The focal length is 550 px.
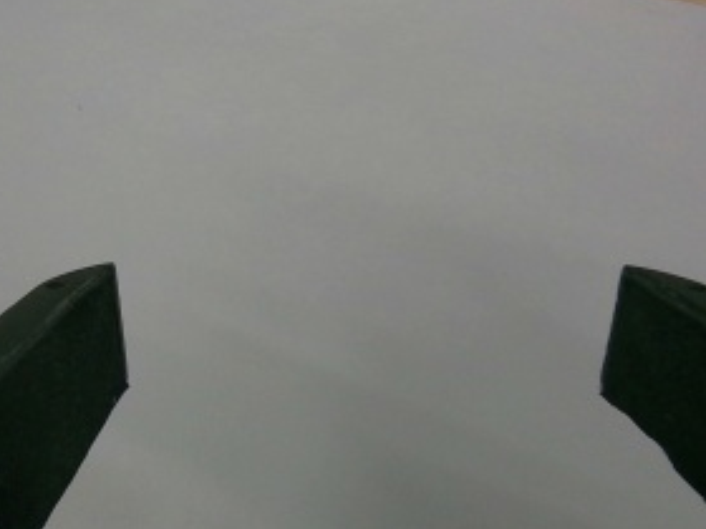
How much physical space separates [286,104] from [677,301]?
18.1cm

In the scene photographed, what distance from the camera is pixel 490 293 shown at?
180 mm

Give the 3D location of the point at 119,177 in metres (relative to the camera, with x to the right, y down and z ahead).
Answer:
(-0.088, -0.033, 0.199)

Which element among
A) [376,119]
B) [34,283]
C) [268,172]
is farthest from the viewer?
[376,119]

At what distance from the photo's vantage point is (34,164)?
0.658 ft

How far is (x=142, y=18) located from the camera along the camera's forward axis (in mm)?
266

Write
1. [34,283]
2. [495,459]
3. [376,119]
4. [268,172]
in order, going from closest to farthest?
[495,459] → [34,283] → [268,172] → [376,119]

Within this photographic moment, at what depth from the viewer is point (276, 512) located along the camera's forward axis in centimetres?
13.5

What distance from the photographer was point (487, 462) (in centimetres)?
14.7

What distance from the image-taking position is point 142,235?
184mm

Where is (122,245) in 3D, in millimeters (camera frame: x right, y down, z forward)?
(-78, -6, 180)

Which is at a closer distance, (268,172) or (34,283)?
(34,283)

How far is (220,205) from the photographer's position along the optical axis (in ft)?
0.637

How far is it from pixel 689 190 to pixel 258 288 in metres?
0.167

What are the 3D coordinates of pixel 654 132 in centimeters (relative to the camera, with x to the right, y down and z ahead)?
(12.5, -5.5, 23.5)

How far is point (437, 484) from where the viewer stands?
14.3cm

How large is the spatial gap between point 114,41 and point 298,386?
198 mm

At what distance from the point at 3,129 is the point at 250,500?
0.587 ft

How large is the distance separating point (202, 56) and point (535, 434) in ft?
0.687

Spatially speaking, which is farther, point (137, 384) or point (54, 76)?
point (54, 76)

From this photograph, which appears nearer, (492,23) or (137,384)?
(137,384)

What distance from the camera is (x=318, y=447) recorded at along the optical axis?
0.146 metres

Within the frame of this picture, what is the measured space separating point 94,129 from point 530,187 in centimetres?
17.3
